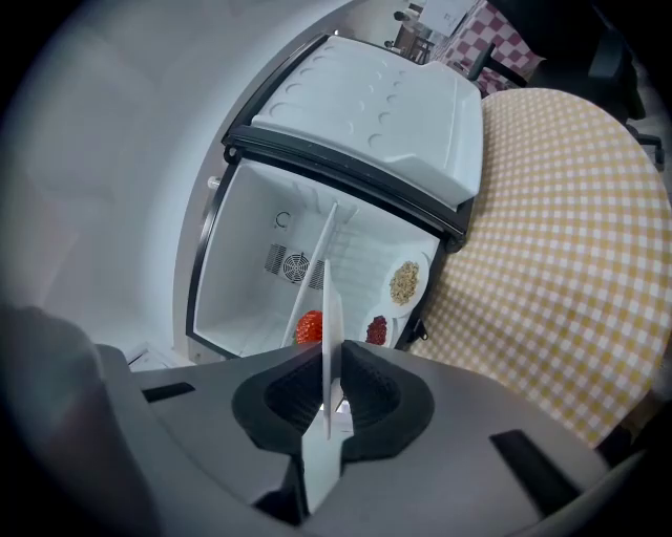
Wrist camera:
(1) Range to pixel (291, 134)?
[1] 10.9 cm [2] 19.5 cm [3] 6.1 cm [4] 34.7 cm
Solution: 2
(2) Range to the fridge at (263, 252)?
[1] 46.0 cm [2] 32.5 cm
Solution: 1
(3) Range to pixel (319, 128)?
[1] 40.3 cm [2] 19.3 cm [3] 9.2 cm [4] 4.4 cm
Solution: 2
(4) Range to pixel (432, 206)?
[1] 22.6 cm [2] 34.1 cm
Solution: 1
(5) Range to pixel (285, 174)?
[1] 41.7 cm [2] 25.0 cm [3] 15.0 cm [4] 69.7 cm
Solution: 2
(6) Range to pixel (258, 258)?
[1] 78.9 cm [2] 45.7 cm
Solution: 2
